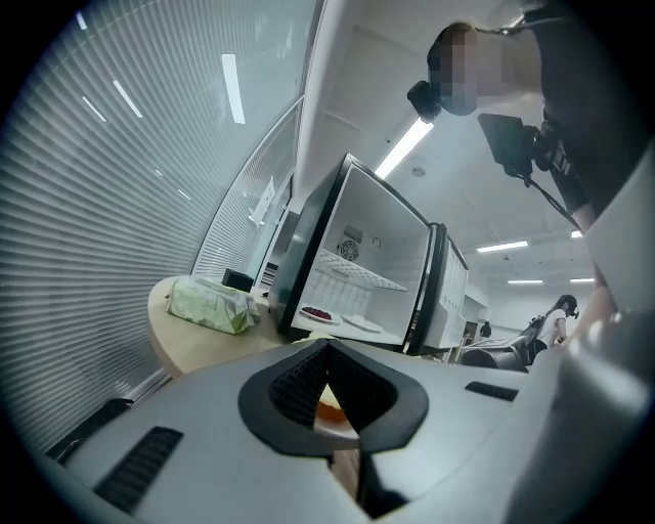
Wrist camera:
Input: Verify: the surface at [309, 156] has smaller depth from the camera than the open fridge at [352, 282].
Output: no
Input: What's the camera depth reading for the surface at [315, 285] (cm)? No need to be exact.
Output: 54 cm
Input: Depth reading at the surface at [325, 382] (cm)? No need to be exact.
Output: 10 cm
